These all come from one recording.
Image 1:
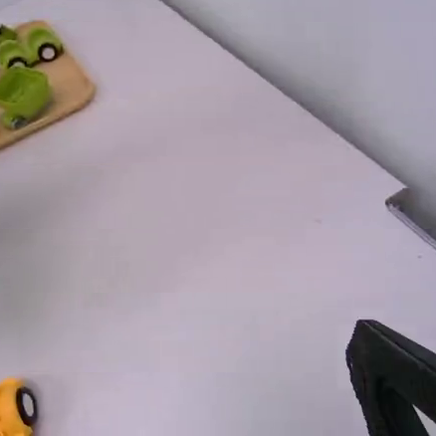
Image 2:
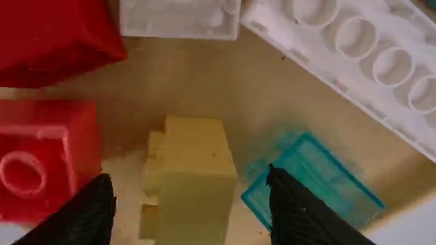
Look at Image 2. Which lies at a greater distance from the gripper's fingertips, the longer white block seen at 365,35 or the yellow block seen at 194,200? the longer white block
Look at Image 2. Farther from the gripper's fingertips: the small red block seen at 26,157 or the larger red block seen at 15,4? the larger red block
